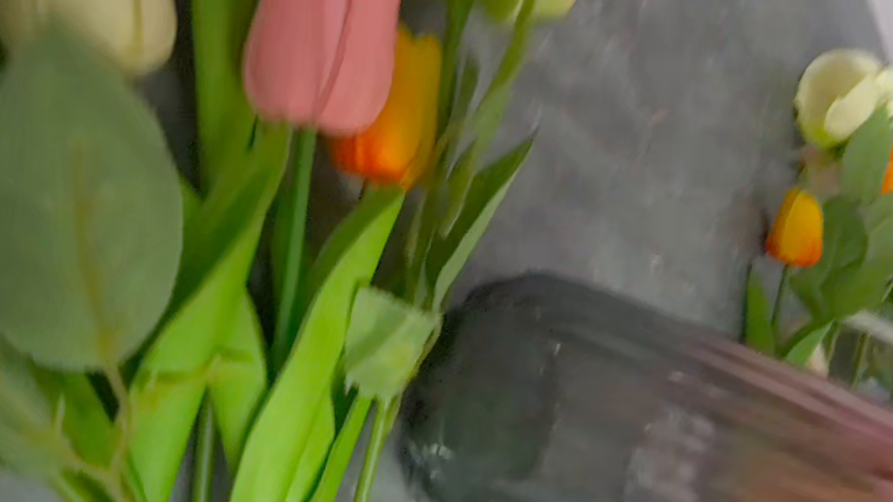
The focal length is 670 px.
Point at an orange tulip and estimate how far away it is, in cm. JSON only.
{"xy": [387, 153], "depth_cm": 18.3}
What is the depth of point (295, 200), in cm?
17.3
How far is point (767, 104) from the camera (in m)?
0.42
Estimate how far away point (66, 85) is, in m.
0.12
